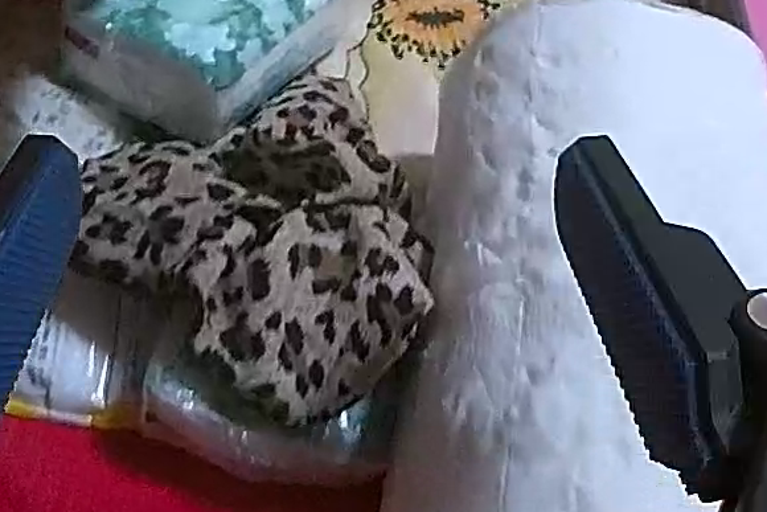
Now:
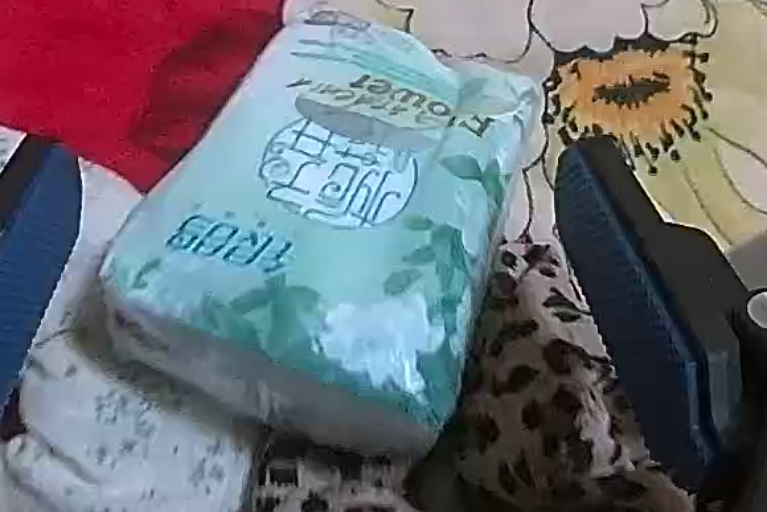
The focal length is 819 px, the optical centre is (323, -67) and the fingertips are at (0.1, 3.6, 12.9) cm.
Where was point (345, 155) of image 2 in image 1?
out of view
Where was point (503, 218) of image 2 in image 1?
[304, 37]
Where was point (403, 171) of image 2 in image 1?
out of view
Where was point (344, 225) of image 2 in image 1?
out of view
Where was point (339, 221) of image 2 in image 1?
out of view
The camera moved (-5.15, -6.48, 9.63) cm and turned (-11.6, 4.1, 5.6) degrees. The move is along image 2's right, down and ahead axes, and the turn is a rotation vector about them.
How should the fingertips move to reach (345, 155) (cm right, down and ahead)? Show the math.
Match in image 1: out of view, so can't triangulate
Depth ≈ 12.4 cm
Right of the camera = (x - centre x) · depth / focal length = (345 - 323) · 12.4 / 819 = 0.3 cm
Down from the camera = (y - centre y) · depth / focal length = (155 - (-67)) · 12.4 / 819 = 3.4 cm
From the fingertips = (right, down, depth) - fingertips = (0.3, 3.4, 12.4) - (0.1, 3.6, 12.9) = (0.2, -0.2, -0.5) cm
Between the fingers? yes
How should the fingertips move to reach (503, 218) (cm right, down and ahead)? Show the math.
Match in image 1: (304, 37)
Lens distortion: significant, but it mostly cancels in the depth
Corrected for the turn = (304, 37) rotated by (11.6, -4.1, -5.6) degrees = (247, -125)
Disparity in y = -125 - 218 = -343 px
Pixels from centre = -125 - (-67) = -58 px
Depth = (focal length · move down - pixels from centre · move ahead) / disparity = (819 · (-6.48) - (-58) · 9.63) / (-343) = (-5307.12 - (-558.54)) / (-343) = -4748.58 / (-343) = 13.8 cm
Right of the camera ≈ 3.2 cm
Down from the camera ≈ 5.1 cm
From the fingertips = (right, down, depth) - fingertips = (3.2, 5.1, 13.8) - (0.1, 3.6, 12.9) = (3.1, 1.5, 0.9) cm
Between the fingers? maybe
